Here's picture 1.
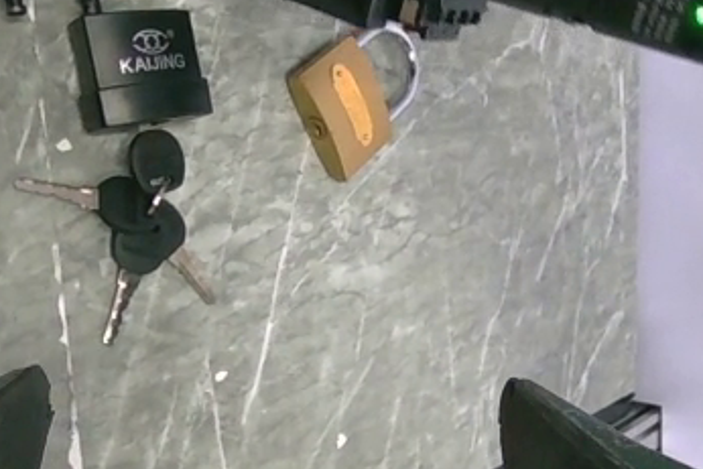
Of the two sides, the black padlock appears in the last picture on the left.
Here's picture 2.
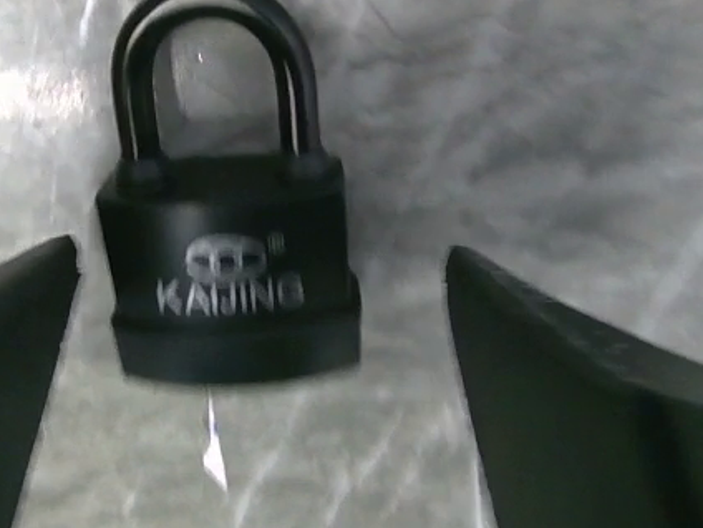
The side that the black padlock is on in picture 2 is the left.
